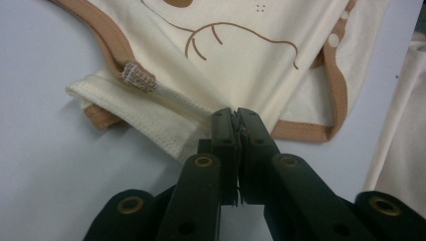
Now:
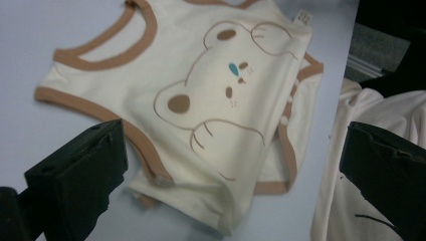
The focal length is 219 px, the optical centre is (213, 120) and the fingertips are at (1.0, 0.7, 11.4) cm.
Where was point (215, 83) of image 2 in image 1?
out of view
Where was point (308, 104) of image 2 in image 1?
[371, 27]
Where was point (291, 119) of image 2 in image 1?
[343, 43]
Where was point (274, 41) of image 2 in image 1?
out of view
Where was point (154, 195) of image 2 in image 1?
[112, 107]
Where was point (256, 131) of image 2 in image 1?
[290, 43]
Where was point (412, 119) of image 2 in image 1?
out of view
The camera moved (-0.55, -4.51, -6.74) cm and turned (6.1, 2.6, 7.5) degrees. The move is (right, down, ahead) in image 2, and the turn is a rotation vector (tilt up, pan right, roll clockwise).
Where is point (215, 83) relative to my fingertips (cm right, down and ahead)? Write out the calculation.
Same point in image 1: out of view, so can't triangulate
Estimated depth: about 22.9 cm
Right of the camera = (x - centre x) * depth / focal length = (215 - 213) * 22.9 / 219 = 0.2 cm
Down from the camera = (y - centre y) * depth / focal length = (83 - 120) * 22.9 / 219 = -3.9 cm
From the fingertips = (right, down, depth) - fingertips = (0.2, -3.9, 22.9) - (1.0, 0.7, 11.4) = (-0.8, -4.6, 11.5) cm
Would closing now pinch that exact spot? no
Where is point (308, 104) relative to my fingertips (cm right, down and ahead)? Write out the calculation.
Same point in image 1: (371, 27)
Lens distortion: small
Without the rotation = (371, 27) rotated by (-6.1, -2.6, -7.5) degrees = (339, 38)
Parallax in y = 38 - 104 = -66 px
Pixels from centre = 38 - 120 = -82 px
Depth = (focal length * move down - pixels from centre * move ahead) / parallax = (219 * (-4.51) - (-82) * (-6.74)) / (-66) = (-987.69 - 552.68) / (-66) = -1540.37 / (-66) = 23.3 cm
Right of the camera: about 10.3 cm
Down from the camera: about -1.7 cm
From the fingertips = (right, down, depth) - fingertips = (10.3, -1.7, 23.3) - (1.0, 0.7, 11.4) = (9.3, -2.4, 11.9) cm
Would closing now pinch that exact spot? no
